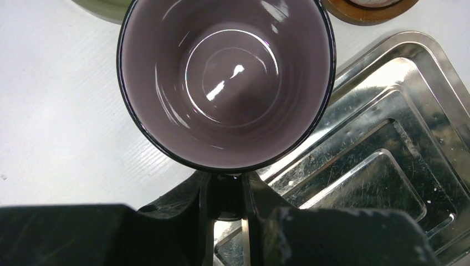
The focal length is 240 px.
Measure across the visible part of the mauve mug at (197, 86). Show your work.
True size ≈ 8.5 cm
Edge pixels: (120, 86), (332, 86)
Size in pixels = 332 - 120 = 212 px
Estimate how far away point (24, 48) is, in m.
0.209
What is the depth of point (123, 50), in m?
0.095
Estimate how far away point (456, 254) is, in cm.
25.0
